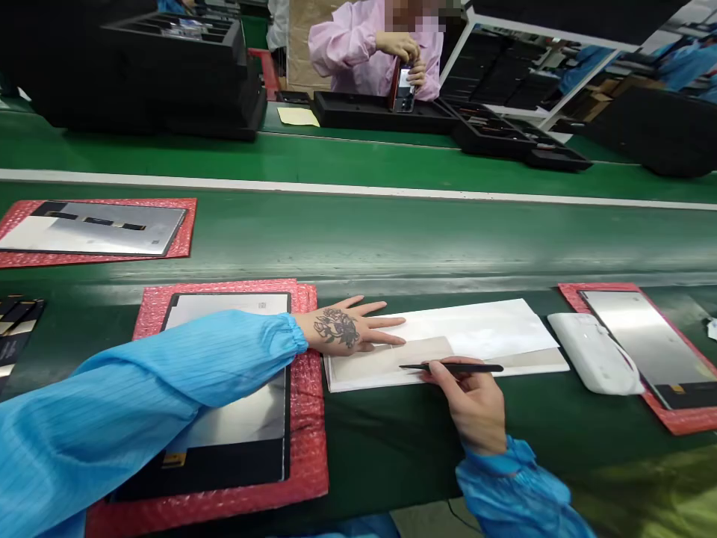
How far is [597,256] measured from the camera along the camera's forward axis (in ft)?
2.081

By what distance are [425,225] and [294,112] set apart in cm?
73.9

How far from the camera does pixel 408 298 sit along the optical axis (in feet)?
1.307

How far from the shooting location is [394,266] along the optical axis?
44.6cm

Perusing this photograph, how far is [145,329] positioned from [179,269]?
0.142 metres

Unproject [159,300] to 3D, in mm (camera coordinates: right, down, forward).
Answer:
(-254, 54, 264)

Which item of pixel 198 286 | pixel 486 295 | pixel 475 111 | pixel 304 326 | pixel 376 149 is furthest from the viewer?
pixel 475 111

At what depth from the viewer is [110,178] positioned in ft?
1.348

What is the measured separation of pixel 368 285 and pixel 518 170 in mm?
810

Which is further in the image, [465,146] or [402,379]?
[465,146]

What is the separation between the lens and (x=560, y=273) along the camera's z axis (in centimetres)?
55.2

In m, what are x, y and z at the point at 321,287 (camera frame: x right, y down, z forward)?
(-0.061, 0.041, 0.372)

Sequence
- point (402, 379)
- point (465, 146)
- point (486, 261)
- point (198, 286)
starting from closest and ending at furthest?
point (198, 286)
point (402, 379)
point (486, 261)
point (465, 146)

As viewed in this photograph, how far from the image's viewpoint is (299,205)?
486 millimetres

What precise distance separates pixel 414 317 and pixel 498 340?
0.135 metres

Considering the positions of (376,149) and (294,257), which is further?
(376,149)

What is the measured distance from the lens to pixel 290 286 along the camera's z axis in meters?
0.322

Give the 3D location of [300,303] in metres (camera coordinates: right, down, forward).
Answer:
(-0.081, 0.063, 0.315)

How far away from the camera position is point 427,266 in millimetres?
469

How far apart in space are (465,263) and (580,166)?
2.722 ft

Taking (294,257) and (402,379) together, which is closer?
(402,379)

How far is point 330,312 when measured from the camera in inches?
11.65

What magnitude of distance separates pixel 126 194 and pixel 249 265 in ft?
1.090
